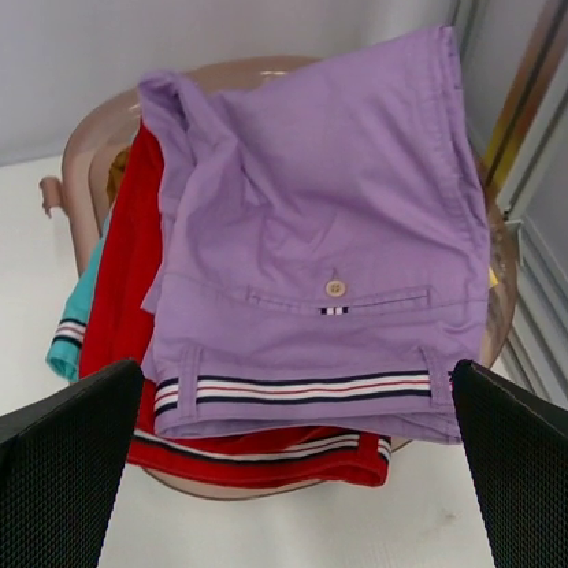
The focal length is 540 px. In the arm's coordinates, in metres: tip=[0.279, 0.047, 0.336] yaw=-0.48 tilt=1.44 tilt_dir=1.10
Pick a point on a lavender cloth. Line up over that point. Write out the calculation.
Lavender cloth: at (318, 294)
Where the gripper would land: (321, 543)
Gap right in the picture ≈ 0.004 m
Gap up in the picture ≈ 0.153 m
Picture right, in the arm's axes = (cos(yaw), sin(yaw)) = (cos(-0.48), sin(-0.48)) = (0.887, -0.462)
Picture up, in the arm's axes = (-sin(yaw), cos(yaw)) = (0.462, 0.887)
Move = gap right × picture right + gap up × picture up = 0.004 × (0.887, -0.462) + 0.153 × (0.462, 0.887) = (0.074, 0.134) m
New position = tip + move = (0.279, 0.047) + (0.074, 0.134) = (0.353, 0.181) m
Distance to move = √(0.074² + 0.134²) = 0.153 m
Lined up already (within 0.02 m)? 0.153 ≥ 0.02, so no
